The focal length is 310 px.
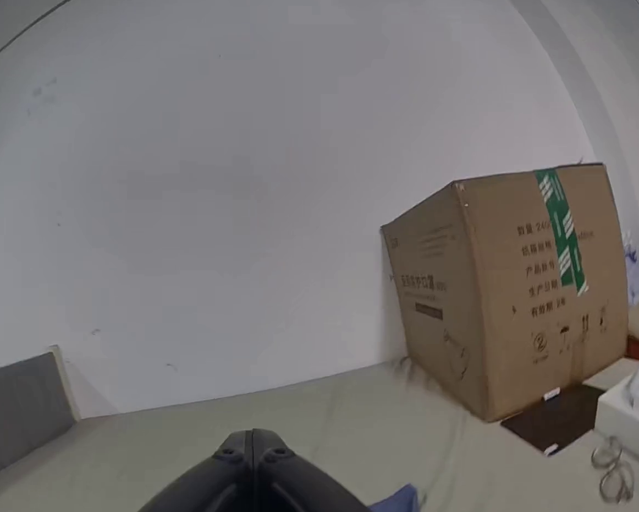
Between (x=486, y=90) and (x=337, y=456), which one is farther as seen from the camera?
(x=486, y=90)

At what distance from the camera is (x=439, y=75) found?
126.2cm

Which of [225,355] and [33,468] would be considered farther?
[225,355]

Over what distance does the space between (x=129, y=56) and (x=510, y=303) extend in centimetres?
182.8

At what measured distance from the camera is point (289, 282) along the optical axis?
45.37 inches

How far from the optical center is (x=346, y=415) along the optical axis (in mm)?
746

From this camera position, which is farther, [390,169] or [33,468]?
[390,169]

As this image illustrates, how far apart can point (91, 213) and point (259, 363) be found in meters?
0.988

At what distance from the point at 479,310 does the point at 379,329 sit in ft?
2.022

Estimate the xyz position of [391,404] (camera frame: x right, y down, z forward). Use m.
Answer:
(0.206, 0.381, 0.761)

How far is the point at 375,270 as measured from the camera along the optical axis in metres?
1.178

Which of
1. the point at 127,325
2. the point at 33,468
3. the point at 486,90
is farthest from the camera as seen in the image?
the point at 486,90

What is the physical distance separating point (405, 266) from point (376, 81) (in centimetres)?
81.3

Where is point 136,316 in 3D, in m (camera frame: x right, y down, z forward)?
(-0.738, 0.234, 1.097)

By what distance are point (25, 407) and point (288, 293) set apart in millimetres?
1176

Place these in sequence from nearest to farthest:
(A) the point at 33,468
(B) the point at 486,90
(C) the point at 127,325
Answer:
(A) the point at 33,468 → (C) the point at 127,325 → (B) the point at 486,90

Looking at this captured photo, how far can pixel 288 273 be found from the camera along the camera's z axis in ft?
3.789

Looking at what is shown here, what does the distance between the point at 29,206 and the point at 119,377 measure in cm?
101.2

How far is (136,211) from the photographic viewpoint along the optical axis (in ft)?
3.717

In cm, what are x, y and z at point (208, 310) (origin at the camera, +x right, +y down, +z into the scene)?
(-42.0, 20.5, 112.2)

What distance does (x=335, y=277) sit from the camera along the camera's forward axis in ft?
3.825

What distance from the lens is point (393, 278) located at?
1.172 metres

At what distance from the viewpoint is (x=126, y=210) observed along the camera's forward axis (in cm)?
113.1
